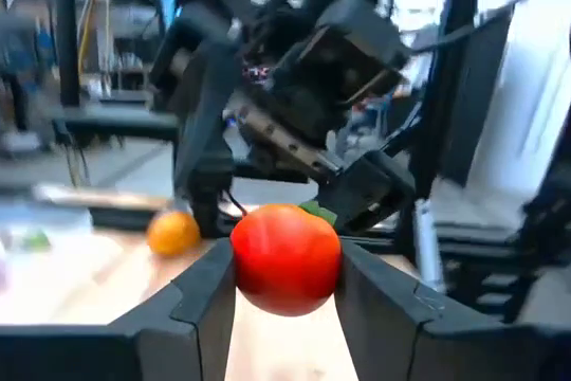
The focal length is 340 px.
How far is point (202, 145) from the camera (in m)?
0.172
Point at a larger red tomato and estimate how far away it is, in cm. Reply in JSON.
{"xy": [284, 241], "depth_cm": 9.1}
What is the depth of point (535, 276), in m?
0.609
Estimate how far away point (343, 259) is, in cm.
9.4
